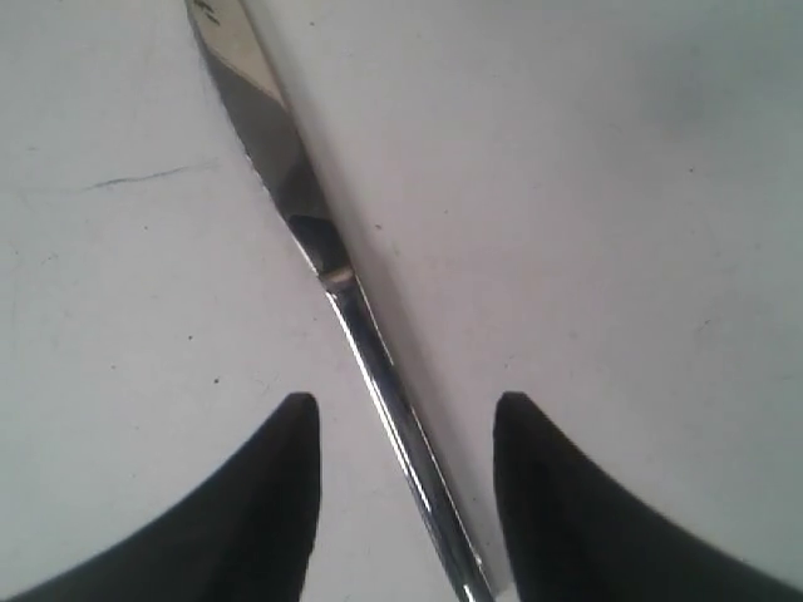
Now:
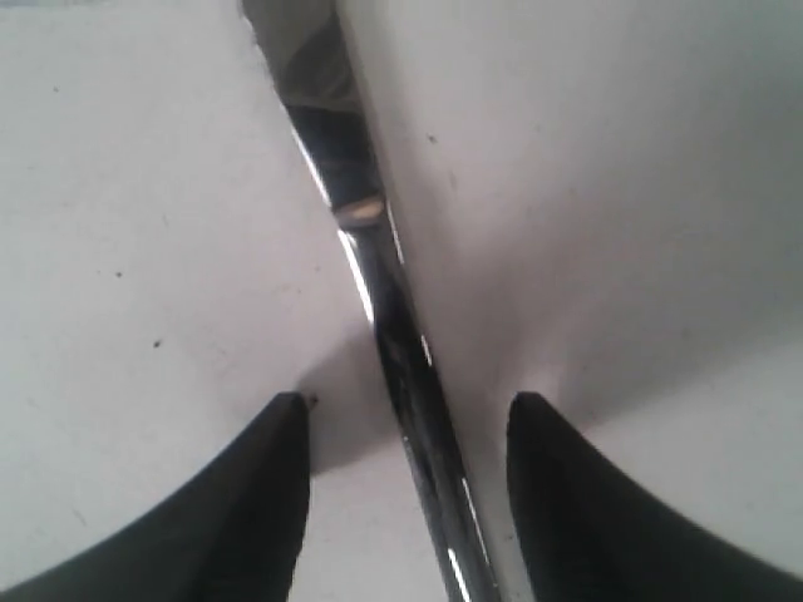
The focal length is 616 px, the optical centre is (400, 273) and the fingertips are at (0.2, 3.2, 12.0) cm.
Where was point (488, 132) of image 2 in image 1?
[414, 217]
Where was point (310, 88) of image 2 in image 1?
[297, 202]
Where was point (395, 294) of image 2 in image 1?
[370, 332]
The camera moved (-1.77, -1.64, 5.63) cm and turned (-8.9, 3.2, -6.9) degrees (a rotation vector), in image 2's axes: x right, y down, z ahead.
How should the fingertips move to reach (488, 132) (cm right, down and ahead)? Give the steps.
Same point in image 1: (414, 217)
Lens distortion: small
Corrected for the turn = (414, 217) rotated by (8.9, -3.2, 6.9) degrees = (392, 119)
Disparity in x = 392 - 488 = -96 px
Pixels from centre = 392 - 400 = -8 px
Depth = (focal length * move right - pixels from centre * move ahead) / disparity = (616 * (-1.77) - (-8) * 5.63) / (-96) = (-1090.32 - (-45.04)) / (-96) = -1045.28 / (-96) = 10.9 cm
Right of the camera = (x - centre x) * depth / focal length = (488 - 400) * 10.9 / 616 = 1.6 cm
Down from the camera = (y - centre y) * depth / focal length = (132 - 273) * 10.9 / 616 = -2.5 cm
Offset = (right, down, depth) - fingertips = (1.6, -2.5, 10.9) - (0.2, 3.2, 12.0) = (1.4, -5.7, -1.1) cm
Would the fingertips close on that exact spot? no
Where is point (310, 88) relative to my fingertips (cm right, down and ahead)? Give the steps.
Same point in image 1: (297, 202)
Lens distortion: small
Corrected for the turn = (297, 202) rotated by (8.9, -3.2, 6.9) degrees = (273, 87)
Disparity in x = 273 - 310 = -37 px
Pixels from centre = 273 - 400 = -127 px
Depth = (focal length * move right - pixels from centre * move ahead) / disparity = (616 * (-1.77) - (-127) * 5.63) / (-37) = (-1090.32 - (-715.01)) / (-37) = -375.31 / (-37) = 10.1 cm
Right of the camera = (x - centre x) * depth / focal length = (310 - 400) * 10.1 / 616 = -1.5 cm
Down from the camera = (y - centre y) * depth / focal length = (88 - 273) * 10.1 / 616 = -3.0 cm
Offset = (right, down, depth) - fingertips = (-1.5, -3.0, 10.1) - (0.2, 3.2, 12.0) = (-1.7, -6.2, -1.9) cm
Would the fingertips close on that exact spot? no
